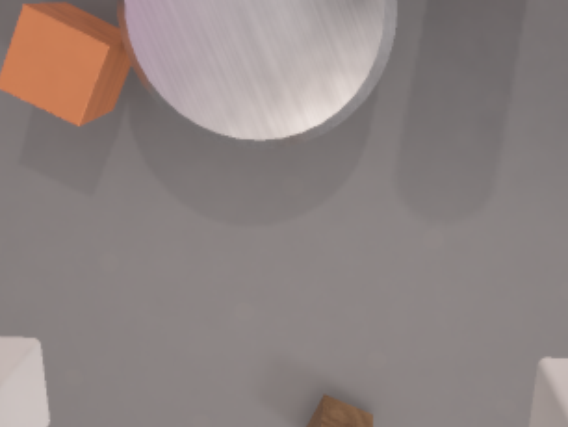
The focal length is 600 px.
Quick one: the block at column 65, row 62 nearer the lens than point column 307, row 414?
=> Yes.
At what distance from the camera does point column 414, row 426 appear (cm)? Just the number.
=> 25.9
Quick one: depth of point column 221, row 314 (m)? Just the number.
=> 0.251
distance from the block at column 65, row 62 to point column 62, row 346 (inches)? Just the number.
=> 5.1
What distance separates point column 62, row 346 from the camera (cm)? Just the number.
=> 26.5
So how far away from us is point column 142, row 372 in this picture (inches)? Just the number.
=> 10.4
